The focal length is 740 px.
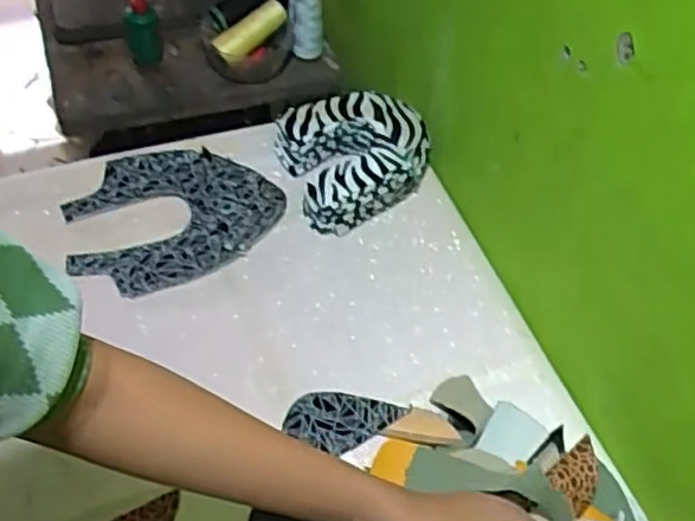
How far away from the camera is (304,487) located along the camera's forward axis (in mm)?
475

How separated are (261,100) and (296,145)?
0.156 m

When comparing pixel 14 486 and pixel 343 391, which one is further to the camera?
pixel 343 391

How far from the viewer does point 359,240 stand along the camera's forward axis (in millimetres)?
843

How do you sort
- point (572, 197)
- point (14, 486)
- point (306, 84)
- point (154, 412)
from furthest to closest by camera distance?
1. point (306, 84)
2. point (572, 197)
3. point (14, 486)
4. point (154, 412)

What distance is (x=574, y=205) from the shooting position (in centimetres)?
72.2

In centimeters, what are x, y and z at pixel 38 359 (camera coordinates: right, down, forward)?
(-15.2, 4.9, 37.2)

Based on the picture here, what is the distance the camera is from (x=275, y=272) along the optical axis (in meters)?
0.813

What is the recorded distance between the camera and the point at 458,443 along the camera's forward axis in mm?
684

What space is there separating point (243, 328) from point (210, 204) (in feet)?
0.531

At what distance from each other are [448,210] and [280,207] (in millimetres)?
200

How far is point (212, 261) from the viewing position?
801 mm

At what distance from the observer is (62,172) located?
83.9 cm

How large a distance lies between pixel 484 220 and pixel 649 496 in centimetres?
33.9

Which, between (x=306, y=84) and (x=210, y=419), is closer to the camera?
(x=210, y=419)

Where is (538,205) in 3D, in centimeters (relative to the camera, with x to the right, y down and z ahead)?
(20.2, -5.8, 77.4)

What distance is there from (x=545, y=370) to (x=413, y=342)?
13.8 cm

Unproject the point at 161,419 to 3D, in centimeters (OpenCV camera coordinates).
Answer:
(-11.0, 9.4, 44.6)

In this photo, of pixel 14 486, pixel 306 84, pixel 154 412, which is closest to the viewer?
pixel 154 412

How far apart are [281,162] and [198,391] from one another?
473 millimetres

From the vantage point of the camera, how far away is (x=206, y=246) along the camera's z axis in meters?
0.806

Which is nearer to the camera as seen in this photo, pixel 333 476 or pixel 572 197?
pixel 333 476

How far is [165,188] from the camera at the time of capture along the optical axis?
850mm
